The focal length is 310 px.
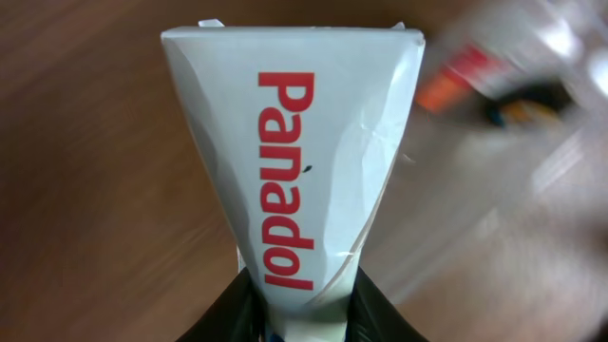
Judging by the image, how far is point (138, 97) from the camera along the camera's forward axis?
336 millimetres

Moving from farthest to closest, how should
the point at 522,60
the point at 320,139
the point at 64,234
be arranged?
1. the point at 522,60
2. the point at 64,234
3. the point at 320,139

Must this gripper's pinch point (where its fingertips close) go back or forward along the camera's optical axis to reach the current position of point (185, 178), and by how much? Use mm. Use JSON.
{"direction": "forward", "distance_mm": 235}

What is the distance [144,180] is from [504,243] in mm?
394

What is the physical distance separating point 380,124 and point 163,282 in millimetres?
330

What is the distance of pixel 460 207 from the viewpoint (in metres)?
0.333

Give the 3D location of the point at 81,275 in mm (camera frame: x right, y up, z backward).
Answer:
(-235, -108, -320)

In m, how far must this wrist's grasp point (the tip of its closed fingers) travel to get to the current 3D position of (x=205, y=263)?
0.259

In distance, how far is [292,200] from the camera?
70 millimetres

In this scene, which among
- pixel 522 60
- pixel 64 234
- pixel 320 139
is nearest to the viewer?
pixel 320 139

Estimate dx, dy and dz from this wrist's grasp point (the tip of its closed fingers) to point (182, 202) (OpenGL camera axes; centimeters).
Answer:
(-13.0, 0.1, -23.3)

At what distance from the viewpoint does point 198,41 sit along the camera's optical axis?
0.202ft

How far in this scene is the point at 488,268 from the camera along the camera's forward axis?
330 millimetres

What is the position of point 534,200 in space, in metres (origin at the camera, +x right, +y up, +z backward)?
(0.252, -0.032, -0.336)

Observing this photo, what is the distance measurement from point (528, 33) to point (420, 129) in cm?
17.1

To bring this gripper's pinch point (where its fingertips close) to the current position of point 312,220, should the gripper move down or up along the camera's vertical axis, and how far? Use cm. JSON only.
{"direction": "up", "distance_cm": 2.2}

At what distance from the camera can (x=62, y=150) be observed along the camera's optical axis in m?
0.330

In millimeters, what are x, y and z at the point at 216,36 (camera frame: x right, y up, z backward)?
(-18, 27, -61)

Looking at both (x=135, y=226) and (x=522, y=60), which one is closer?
(x=135, y=226)

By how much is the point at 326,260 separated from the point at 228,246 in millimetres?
270

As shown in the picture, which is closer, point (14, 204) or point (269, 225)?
point (269, 225)

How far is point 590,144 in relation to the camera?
0.341 meters

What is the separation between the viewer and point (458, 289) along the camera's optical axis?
328mm

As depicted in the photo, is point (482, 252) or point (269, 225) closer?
point (269, 225)

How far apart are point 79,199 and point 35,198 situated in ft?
0.153

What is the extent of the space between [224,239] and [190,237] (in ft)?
0.119

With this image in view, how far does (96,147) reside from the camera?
1.085 ft
